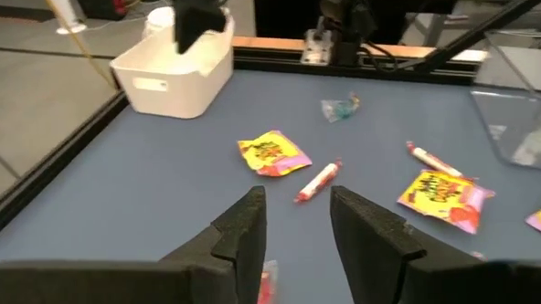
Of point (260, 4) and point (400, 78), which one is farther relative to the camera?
point (260, 4)

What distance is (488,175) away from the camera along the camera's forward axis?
36.2cm

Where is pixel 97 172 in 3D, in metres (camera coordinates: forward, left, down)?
(0.381, 0.224, 0.026)

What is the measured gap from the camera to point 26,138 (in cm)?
182.4

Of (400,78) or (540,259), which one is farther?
(400,78)

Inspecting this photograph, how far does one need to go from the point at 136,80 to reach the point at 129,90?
2.8 centimetres

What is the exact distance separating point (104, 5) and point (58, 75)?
1472 mm

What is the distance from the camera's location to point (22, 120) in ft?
6.449

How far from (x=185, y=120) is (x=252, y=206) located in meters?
0.407

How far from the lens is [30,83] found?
7.796 ft

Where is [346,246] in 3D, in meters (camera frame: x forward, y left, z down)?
(0.088, -0.023, 0.028)

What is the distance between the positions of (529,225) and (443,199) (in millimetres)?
91

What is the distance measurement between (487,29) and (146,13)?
4070 mm

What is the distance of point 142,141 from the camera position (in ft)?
1.402

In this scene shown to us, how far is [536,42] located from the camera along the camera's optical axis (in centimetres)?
46.1

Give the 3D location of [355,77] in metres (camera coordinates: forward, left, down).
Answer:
(0.560, -0.160, -0.142)

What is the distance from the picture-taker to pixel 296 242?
298 millimetres

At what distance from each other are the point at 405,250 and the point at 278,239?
0.818ft

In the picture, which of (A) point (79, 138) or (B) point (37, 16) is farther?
(B) point (37, 16)

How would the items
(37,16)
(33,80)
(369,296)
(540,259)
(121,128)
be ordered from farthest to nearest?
(37,16) > (33,80) > (121,128) > (540,259) > (369,296)

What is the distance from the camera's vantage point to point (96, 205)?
0.339 meters

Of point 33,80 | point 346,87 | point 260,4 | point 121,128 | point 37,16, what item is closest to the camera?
point 121,128

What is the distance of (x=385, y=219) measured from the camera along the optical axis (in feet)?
0.252
